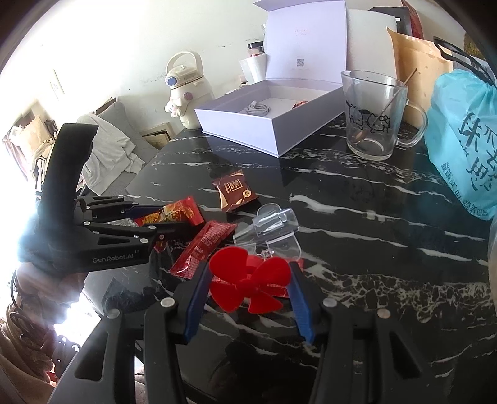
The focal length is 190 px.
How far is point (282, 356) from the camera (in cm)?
10.8
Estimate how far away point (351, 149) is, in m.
0.226
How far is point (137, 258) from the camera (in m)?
0.121
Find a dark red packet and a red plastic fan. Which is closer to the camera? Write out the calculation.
Dark red packet: pixel (235, 192), depth: about 21.5 cm
Red plastic fan: pixel (249, 277), depth: about 10.7 cm
Comparison: 10.7 < 21.5
Answer: red plastic fan
